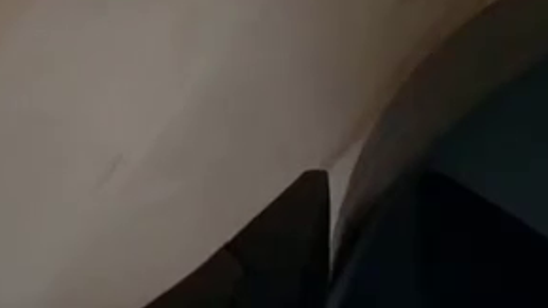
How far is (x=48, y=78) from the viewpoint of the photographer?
16.5cm

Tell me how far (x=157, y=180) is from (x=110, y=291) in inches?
1.96

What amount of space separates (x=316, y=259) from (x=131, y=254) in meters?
0.13

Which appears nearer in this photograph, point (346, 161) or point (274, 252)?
point (274, 252)

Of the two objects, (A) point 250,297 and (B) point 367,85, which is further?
(B) point 367,85

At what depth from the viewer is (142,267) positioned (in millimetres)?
204

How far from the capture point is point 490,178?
0.14m

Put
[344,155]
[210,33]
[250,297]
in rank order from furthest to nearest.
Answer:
[344,155] → [210,33] → [250,297]

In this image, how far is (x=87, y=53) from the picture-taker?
0.528 feet

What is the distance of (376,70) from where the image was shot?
0.532 ft

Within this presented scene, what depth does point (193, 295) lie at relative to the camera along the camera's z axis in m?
0.06

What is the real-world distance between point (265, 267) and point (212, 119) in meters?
0.11

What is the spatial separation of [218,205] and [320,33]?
0.06m

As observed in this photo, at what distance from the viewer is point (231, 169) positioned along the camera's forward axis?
18.1 cm

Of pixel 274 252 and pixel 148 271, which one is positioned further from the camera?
pixel 148 271

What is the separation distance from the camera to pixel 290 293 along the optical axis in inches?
2.57

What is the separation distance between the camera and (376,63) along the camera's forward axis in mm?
161

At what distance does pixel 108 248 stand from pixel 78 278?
0.057 feet

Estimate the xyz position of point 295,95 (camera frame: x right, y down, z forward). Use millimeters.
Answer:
(6, -16, 167)

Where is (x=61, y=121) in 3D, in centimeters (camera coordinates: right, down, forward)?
(-5.8, -0.9, 17.3)

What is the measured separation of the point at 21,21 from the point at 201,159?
60mm

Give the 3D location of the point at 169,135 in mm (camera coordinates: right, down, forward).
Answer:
(-29, -6, 175)

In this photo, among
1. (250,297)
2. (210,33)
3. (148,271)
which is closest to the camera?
(250,297)
